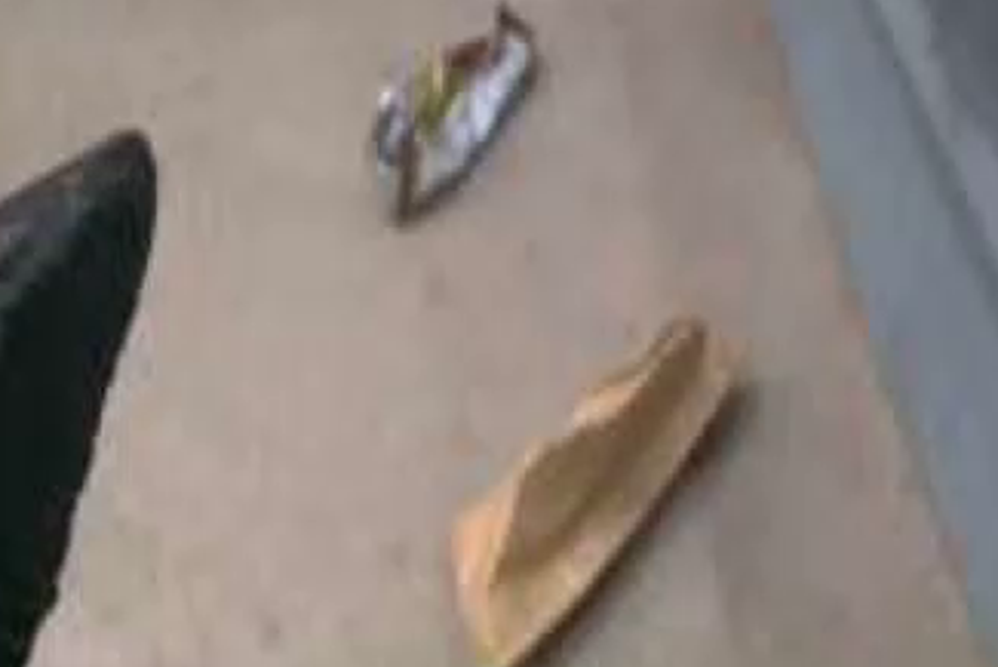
(1) What's the minimum gripper opening that fits around the brown paper scrap at (591, 502)?
Solution: 6.7 centimetres
(2) Work out which of the wrapper at (449, 112) and the brown paper scrap at (591, 502) is closer to the camera.
Solution: the brown paper scrap
(3) How far is the wrapper at (449, 112) away from the brown paper scrap at (591, 502)?
Solution: 34.4 centimetres
(4) How long is the brown paper scrap at (591, 502), measured along its longest visible side?
Solution: 20.3 centimetres
